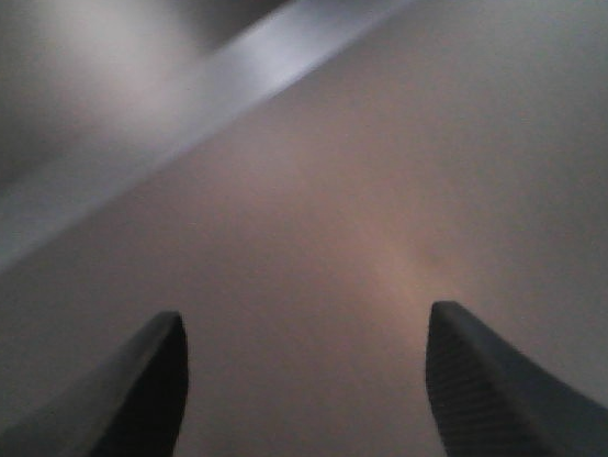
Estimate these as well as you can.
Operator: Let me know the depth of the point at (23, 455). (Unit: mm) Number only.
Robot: 67
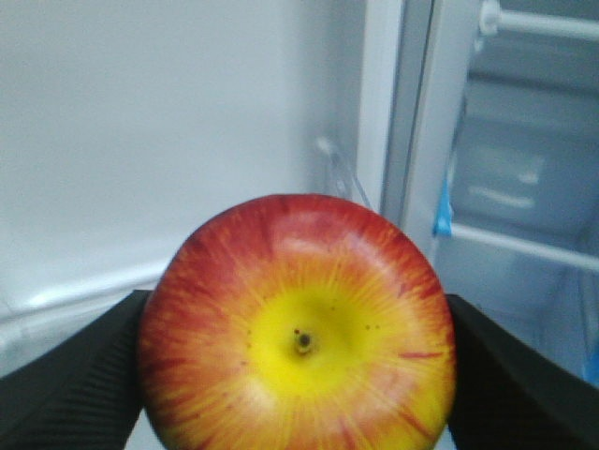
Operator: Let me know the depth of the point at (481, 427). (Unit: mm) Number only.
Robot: 64
